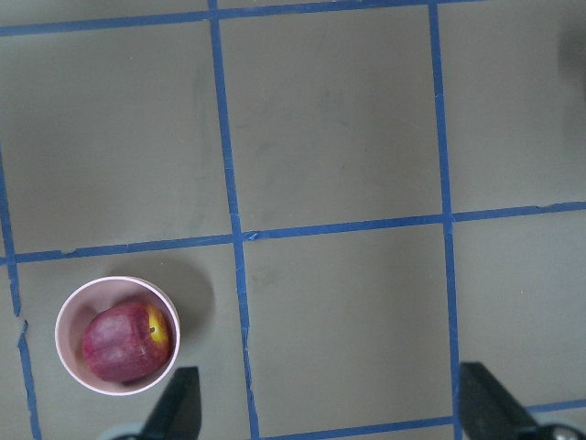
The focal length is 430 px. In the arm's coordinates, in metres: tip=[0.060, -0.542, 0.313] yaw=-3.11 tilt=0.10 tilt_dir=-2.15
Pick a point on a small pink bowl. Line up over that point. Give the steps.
Small pink bowl: pixel (98, 295)
Where the gripper would land: (292, 268)
Gap right in the picture: about -0.206 m
Gap up in the picture: about -0.021 m
Picture right, in the arm's axes = (cos(yaw), sin(yaw)) = (cos(-3.11), sin(-3.11)) = (-1.000, -0.032)
Picture up, in the arm's axes = (-sin(yaw), cos(yaw)) = (0.032, -1.000)
Move = gap right * picture right + gap up * picture up = -0.206 * (-1.000, -0.032) + (-0.021) * (0.032, -1.000) = (0.205, 0.028) m
New position = tip + move = (0.060, -0.542) + (0.205, 0.028) = (0.265, -0.514) m
Distance to move = sqrt(0.205^2 + 0.028^2) = 0.207 m
Lined up before the move (within 0.02 m)? 0.207 >= 0.02, so no
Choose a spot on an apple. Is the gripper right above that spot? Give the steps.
Apple: pixel (126, 341)
Where the gripper would land: (292, 268)
Gap right in the picture: about -0.161 m
Gap up in the picture: about -0.056 m
Picture right, in the arm's axes = (cos(yaw), sin(yaw)) = (cos(-3.11), sin(-3.11)) = (-1.000, -0.032)
Picture up, in the arm's axes = (-sin(yaw), cos(yaw)) = (0.032, -1.000)
Move = gap right * picture right + gap up * picture up = -0.161 * (-1.000, -0.032) + (-0.056) * (0.032, -1.000) = (0.159, 0.061) m
New position = tip + move = (0.060, -0.542) + (0.159, 0.061) = (0.219, -0.481) m
Distance to move = sqrt(0.159^2 + 0.061^2) = 0.170 m
Lined up (within 0.02 m)? 0.170 >= 0.02, so no
